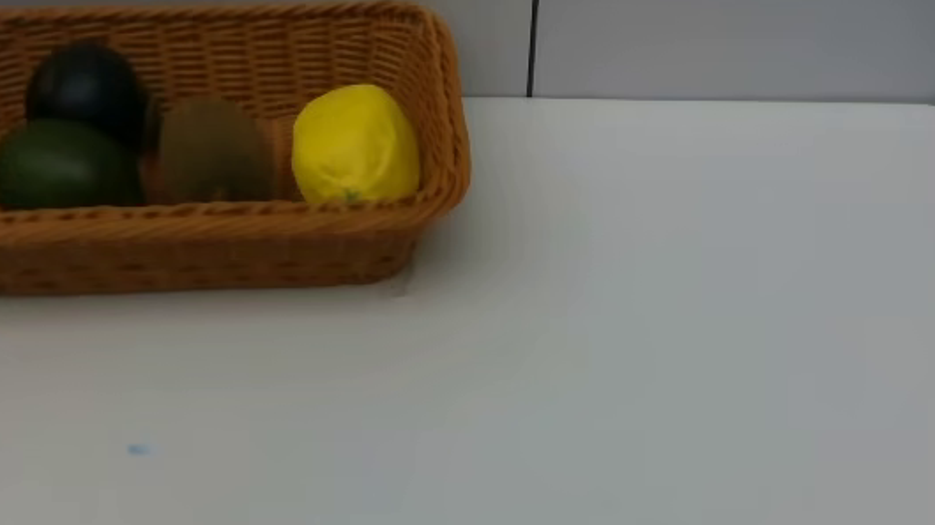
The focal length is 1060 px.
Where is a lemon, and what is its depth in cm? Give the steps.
Position in the image: (356, 152)
Endpoints: (293, 145), (415, 141)
Size in pixels = sqrt((415 - 293)^2 + (145 - 141)^2) = 122 px
Actual size: about 5.5 cm
Distance from the camera = focal length * actual size / size in pixels = 1060 * 5.5 / 122 = 47.8 cm
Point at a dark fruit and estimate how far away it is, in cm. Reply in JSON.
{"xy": [48, 163], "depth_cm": 46.7}
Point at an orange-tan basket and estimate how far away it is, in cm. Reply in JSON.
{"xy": [266, 57], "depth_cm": 54.7}
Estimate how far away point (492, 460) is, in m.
0.43
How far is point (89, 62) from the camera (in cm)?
50.3
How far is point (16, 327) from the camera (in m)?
0.47
